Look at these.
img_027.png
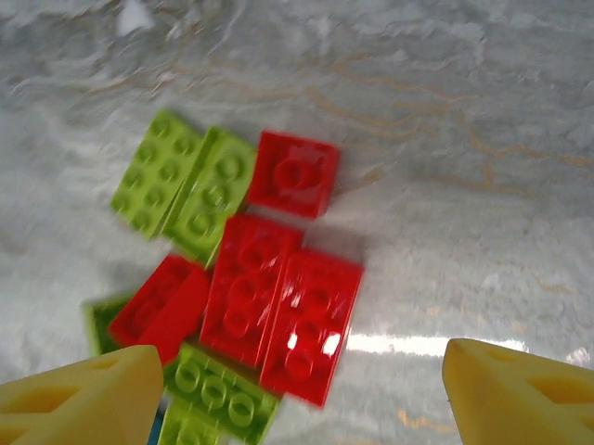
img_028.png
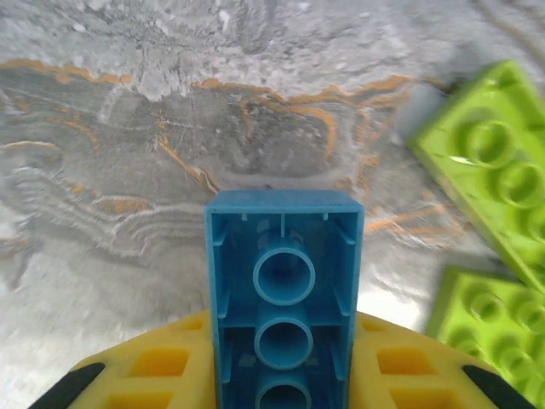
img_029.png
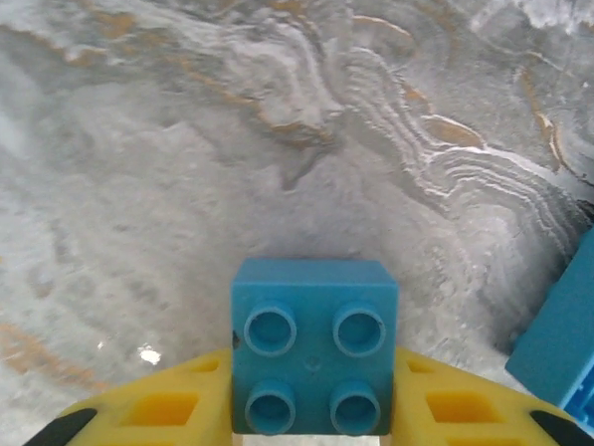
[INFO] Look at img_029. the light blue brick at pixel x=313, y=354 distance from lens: 3.0 inches.
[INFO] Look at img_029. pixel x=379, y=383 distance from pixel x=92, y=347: 2.8 inches.
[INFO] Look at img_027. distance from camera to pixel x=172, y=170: 7.1 inches.
